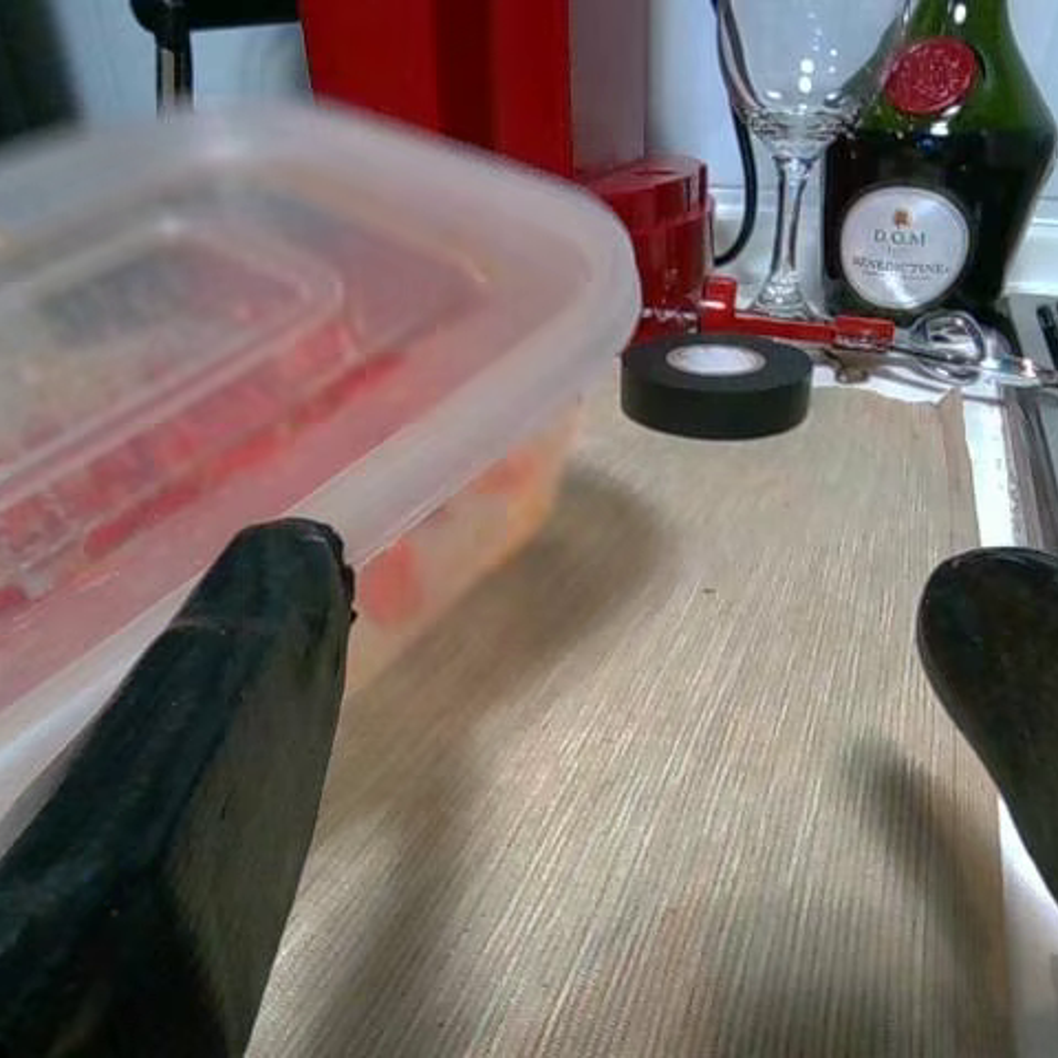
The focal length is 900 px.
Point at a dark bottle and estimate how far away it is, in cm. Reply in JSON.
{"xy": [937, 175], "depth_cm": 37.3}
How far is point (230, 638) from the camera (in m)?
0.070
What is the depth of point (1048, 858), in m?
0.083
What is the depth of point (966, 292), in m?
0.394
